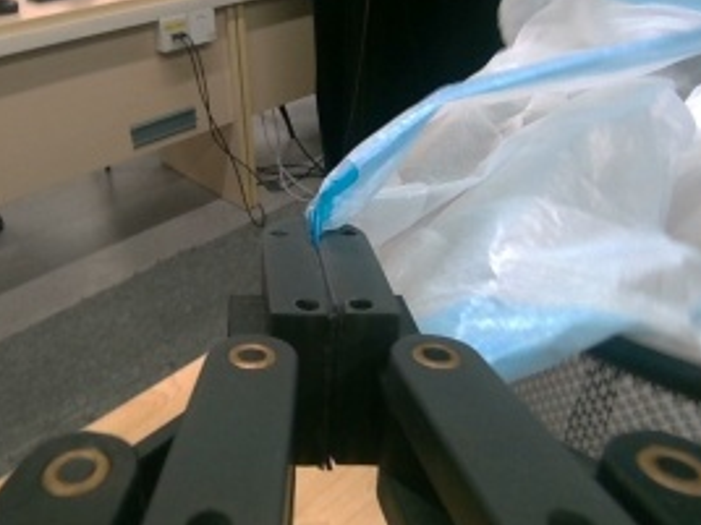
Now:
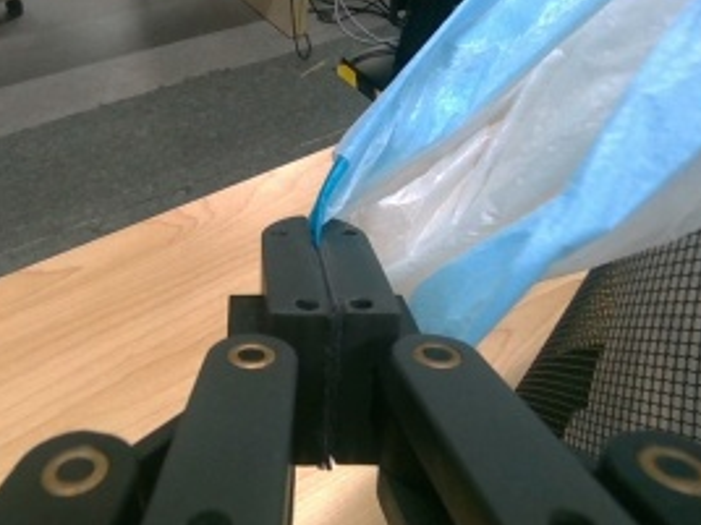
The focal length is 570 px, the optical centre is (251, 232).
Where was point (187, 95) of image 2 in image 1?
[160, 277]
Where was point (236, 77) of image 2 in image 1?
[202, 252]
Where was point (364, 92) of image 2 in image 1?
hidden
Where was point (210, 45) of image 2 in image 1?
[175, 229]
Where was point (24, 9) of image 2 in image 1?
[5, 224]
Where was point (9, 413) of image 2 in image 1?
out of view
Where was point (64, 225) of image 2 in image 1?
[59, 420]
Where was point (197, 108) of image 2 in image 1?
[171, 287]
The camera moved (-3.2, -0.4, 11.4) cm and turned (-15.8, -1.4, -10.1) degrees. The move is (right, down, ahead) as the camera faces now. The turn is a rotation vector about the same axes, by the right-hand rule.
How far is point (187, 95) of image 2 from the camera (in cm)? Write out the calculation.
In image 1: (160, 277)
Lens distortion: small
Without the rotation = (160, 277) rotated by (15.8, 1.4, 10.1) degrees = (180, 103)
Disparity in y = 103 - 95 = 8 px, too small to triangulate
Depth ~ 149.4 cm
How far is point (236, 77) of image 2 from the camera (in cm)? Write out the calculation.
In image 1: (202, 252)
Lens distortion: small
Without the rotation = (202, 252) rotated by (15.8, 1.4, 10.1) degrees = (226, 85)
Disparity in x = 226 - 236 = -10 px
Pixels from centre = 226 - 251 = -25 px
Depth = (focal length * move right - pixels from centre * move ahead) / disparity = (570 * (-3.2) - (-25) * 11.4) / (-10) = (-1824 - (-285)) / (-10) = -1539 / (-10) = 153.9 cm
